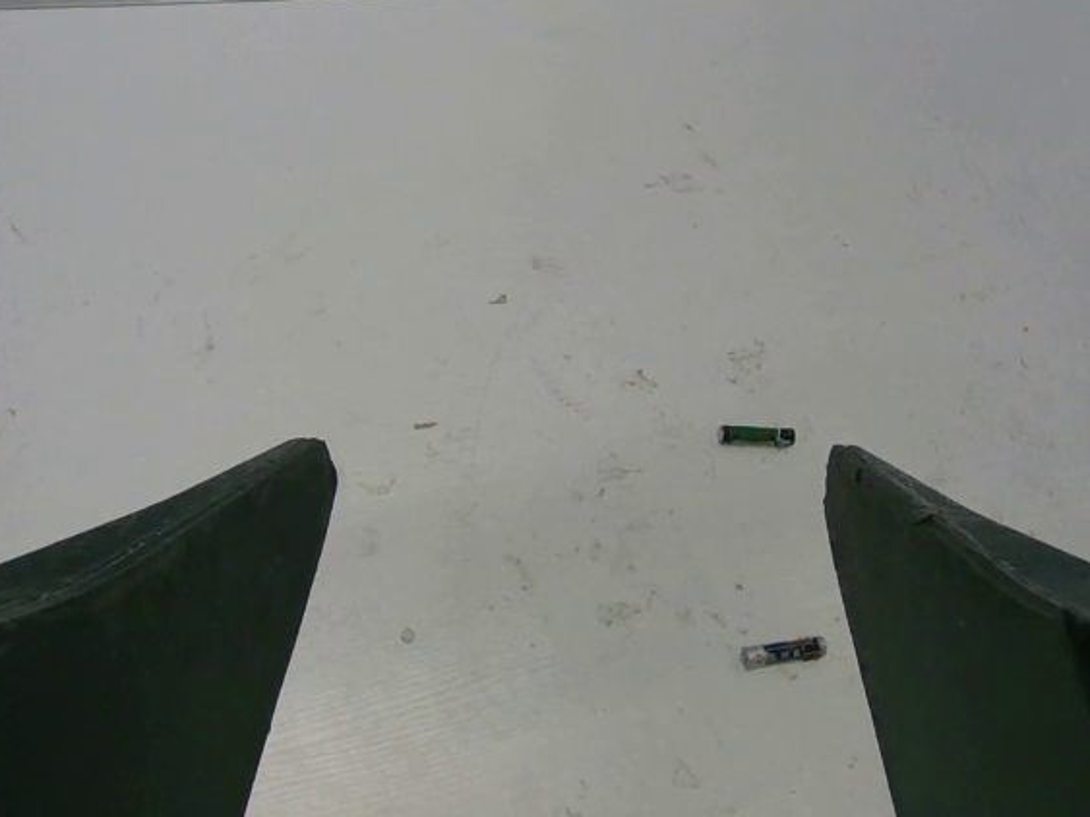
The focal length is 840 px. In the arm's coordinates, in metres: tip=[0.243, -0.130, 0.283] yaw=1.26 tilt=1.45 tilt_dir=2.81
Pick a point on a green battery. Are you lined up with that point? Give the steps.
Green battery: pixel (777, 438)
Spot straight below the gripper: (483, 719)
Offset right in the picture ≈ 0.150 m
Offset up in the picture ≈ 0.154 m
Picture right, in the arm's axes = (cos(yaw), sin(yaw)) = (cos(1.26), sin(1.26)) = (0.306, 0.952)
Picture up, in the arm's axes = (-sin(yaw), cos(yaw)) = (-0.952, 0.306)
Move = offset right × picture right + offset up × picture up = 0.150 × (0.306, 0.952) + 0.154 × (-0.952, 0.306) = (-0.101, 0.190) m
Target = tip + move = (0.243, -0.130) + (-0.101, 0.190) = (0.142, 0.060) m
Length of the move = √((-0.101)² + 0.190²) = 0.215 m
Lined up (within 0.02 m)? 0.215 ≥ 0.02, so no
